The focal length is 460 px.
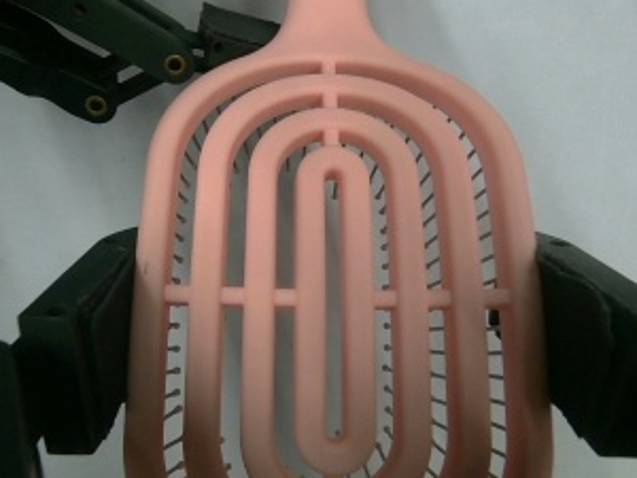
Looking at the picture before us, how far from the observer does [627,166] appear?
6.47 inches

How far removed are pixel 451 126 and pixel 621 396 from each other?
48 mm

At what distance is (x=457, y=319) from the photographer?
0.242ft

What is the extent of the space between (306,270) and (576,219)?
124mm

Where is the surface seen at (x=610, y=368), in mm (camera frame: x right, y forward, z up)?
(40, 66, -18)

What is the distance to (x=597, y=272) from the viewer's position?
2.96 inches

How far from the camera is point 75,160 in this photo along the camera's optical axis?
14.2cm

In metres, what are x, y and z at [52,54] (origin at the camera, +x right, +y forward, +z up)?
(-0.063, 0.105, 0.044)

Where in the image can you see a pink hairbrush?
(334, 306)

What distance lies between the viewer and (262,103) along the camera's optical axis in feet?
0.276

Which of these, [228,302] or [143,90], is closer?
[228,302]

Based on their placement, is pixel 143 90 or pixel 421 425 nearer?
pixel 421 425

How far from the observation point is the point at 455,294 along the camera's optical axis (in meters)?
0.074

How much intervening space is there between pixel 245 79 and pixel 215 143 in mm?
16

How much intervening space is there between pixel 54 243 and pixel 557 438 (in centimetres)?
17.2

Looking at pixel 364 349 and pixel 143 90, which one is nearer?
pixel 364 349

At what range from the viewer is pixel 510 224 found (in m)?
0.082

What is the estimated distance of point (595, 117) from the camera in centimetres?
16.5
